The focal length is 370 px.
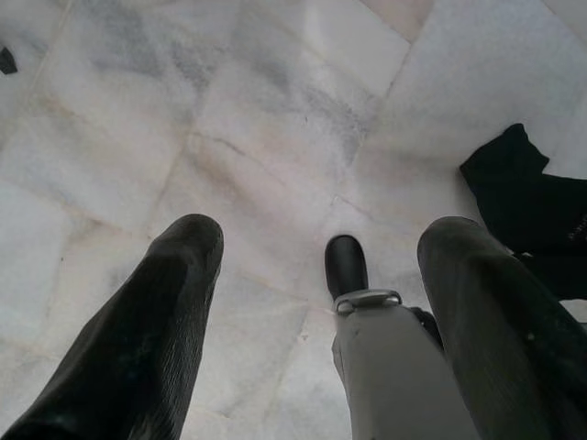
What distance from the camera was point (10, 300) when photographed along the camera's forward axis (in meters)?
0.63

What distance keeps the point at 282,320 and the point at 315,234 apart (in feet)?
0.52

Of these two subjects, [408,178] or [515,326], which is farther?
[408,178]

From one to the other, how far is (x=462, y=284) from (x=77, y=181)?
681 millimetres

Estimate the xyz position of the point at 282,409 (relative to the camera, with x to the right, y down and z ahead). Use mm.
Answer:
(-24, 332, 642)

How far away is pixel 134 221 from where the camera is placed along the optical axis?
2.046 ft

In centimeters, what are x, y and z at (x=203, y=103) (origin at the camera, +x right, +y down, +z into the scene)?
(-15.7, -19.9, 61.7)

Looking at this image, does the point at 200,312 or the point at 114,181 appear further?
the point at 114,181

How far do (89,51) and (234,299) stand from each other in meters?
0.48

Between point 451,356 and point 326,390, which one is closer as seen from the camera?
point 451,356

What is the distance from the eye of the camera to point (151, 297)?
63 mm

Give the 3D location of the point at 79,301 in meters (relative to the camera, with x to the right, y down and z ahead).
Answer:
(-0.376, 0.139, 0.630)

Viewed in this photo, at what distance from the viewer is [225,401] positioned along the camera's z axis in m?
0.64

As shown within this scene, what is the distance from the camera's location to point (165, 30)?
2.005ft

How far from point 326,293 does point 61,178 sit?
0.49 m

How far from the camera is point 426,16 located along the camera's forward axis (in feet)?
2.05

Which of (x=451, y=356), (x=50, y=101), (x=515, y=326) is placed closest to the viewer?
(x=515, y=326)

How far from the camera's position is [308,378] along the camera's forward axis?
63.9 centimetres

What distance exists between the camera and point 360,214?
24.92 inches

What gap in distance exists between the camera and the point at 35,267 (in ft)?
2.07

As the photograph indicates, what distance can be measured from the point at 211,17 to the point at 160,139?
0.22 metres

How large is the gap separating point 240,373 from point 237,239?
0.770 feet

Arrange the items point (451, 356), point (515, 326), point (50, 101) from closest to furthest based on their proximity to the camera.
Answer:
point (515, 326)
point (451, 356)
point (50, 101)
